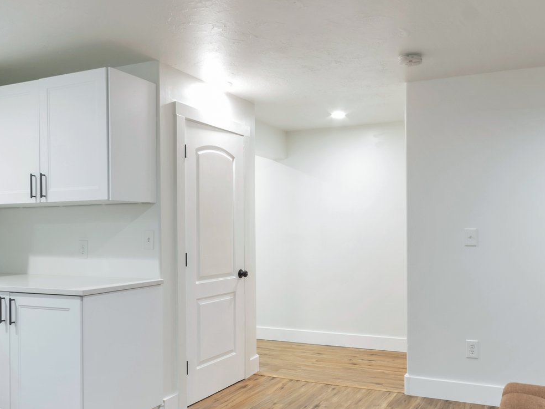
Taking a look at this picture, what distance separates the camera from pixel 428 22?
2.66 meters

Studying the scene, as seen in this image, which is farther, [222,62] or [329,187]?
[329,187]

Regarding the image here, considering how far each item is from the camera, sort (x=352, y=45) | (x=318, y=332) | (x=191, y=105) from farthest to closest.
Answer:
(x=318, y=332) → (x=191, y=105) → (x=352, y=45)

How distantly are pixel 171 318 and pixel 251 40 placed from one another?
71.1 inches

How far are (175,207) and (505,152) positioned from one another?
2253mm

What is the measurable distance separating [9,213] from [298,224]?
2.82 m

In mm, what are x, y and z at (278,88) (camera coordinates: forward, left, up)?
(3956, -55, 868)

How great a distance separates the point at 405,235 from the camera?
5.08 metres

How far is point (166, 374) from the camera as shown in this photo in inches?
131

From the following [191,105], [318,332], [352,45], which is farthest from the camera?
[318,332]

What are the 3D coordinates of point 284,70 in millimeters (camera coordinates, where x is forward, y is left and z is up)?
(3489, -93, 890)

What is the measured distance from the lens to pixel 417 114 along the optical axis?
12.2 ft

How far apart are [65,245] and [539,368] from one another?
3.32 m

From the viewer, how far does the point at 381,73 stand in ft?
11.7

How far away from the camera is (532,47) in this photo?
118 inches

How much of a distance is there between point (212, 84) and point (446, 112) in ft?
5.59

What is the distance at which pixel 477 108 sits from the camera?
3.53 metres

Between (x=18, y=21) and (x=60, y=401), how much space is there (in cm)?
200

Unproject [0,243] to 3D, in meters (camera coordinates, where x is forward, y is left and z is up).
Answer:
(3.96, 2.04, -0.30)

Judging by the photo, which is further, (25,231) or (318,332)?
(318,332)

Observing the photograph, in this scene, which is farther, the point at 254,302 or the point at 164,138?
the point at 254,302

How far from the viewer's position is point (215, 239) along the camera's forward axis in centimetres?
378

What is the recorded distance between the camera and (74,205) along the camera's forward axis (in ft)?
11.6
